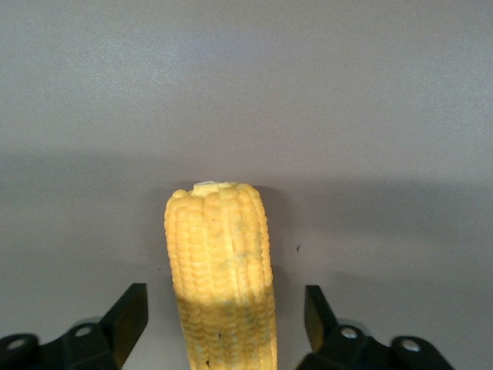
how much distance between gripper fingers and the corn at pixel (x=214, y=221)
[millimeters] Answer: roughly 56 millimeters
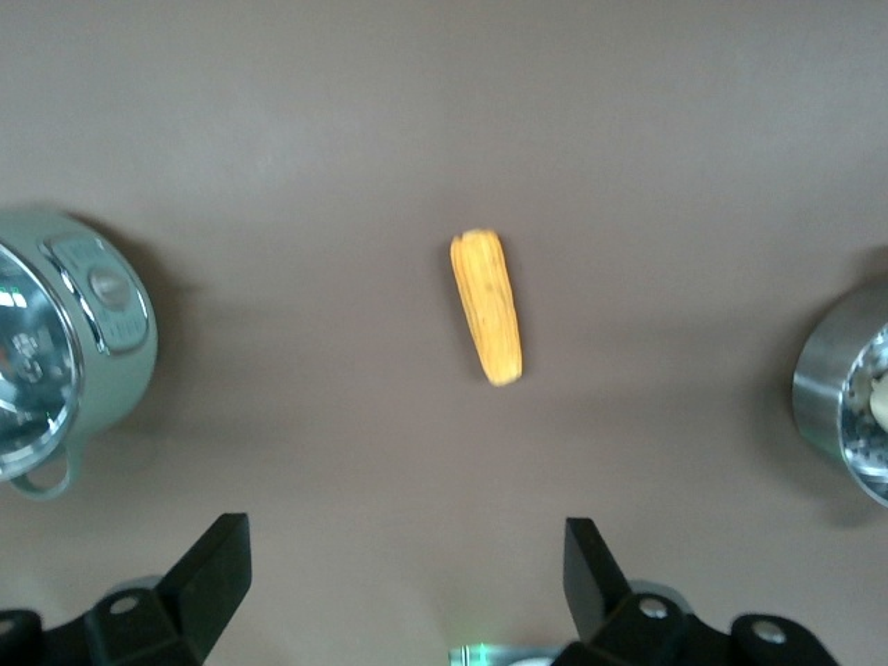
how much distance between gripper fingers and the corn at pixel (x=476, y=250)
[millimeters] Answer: roughly 380 millimeters
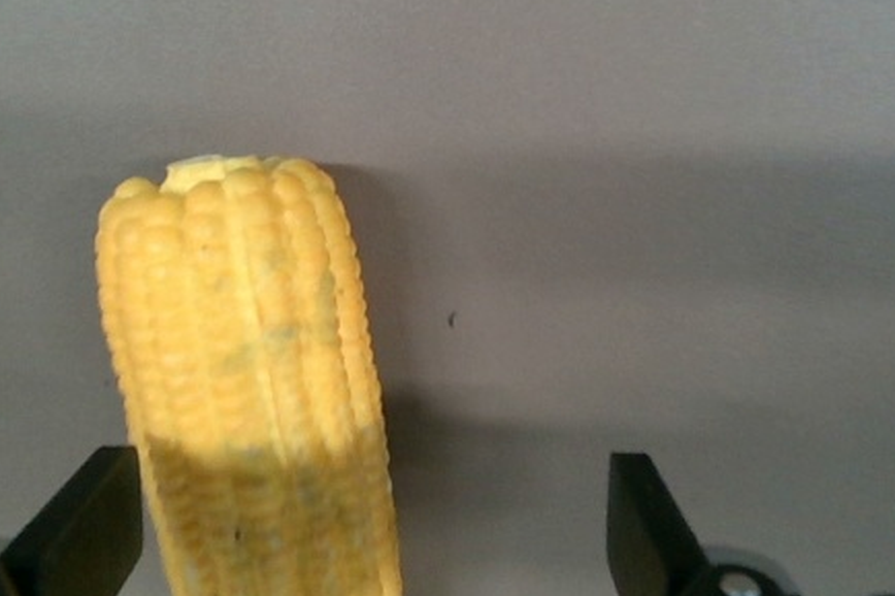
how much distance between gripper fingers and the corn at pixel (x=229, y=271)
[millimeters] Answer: roughly 55 millimeters
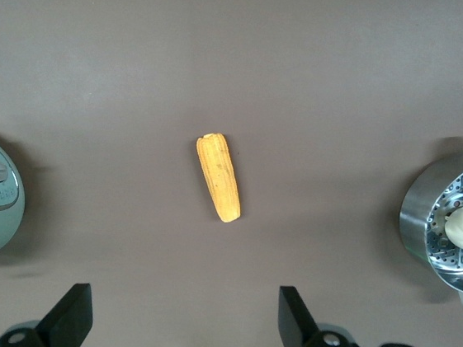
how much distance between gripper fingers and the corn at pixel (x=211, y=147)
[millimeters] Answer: roughly 377 millimeters
